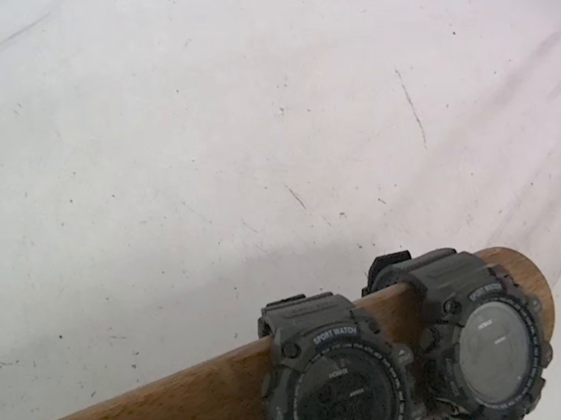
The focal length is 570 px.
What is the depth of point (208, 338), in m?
0.27
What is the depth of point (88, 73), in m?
0.31
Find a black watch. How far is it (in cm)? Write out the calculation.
Pixel: (338, 395)
Edge pixels: (266, 412), (411, 382)
Span in pixels = sqrt((411 - 266)**2 + (412 - 382)**2) = 148 px
Physical span ~ 4.8 cm
Distance = focal length * physical span / span in pixels = 570 * 4.8 / 148 = 18.5 cm
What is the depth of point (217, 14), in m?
0.35
